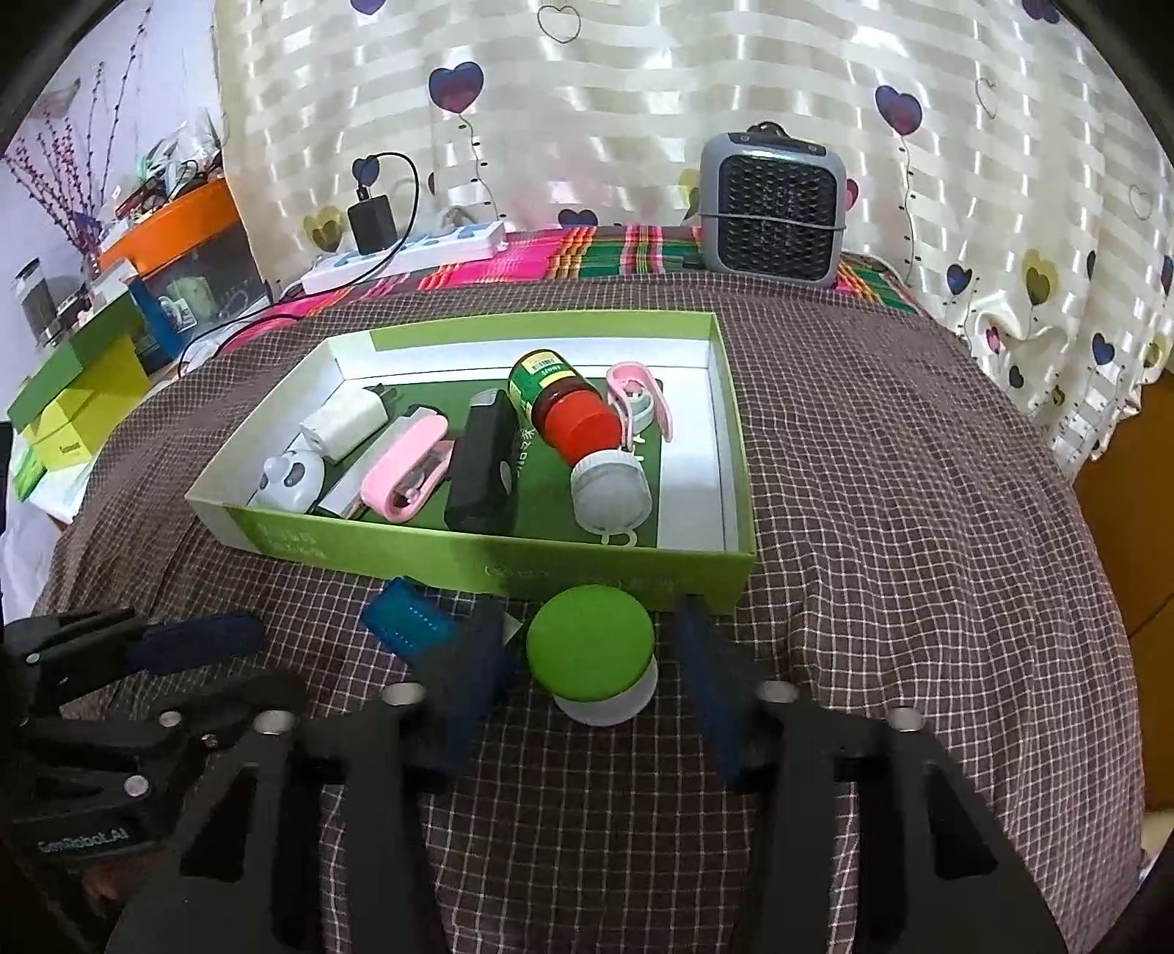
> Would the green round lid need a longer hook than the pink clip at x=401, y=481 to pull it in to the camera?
No.
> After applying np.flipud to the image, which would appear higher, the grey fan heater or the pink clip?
The pink clip.
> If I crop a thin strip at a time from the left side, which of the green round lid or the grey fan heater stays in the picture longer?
The grey fan heater.
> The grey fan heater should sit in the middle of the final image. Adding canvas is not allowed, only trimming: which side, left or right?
Left.
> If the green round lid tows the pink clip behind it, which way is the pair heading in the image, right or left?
Right.
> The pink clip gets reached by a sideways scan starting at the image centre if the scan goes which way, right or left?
Left.
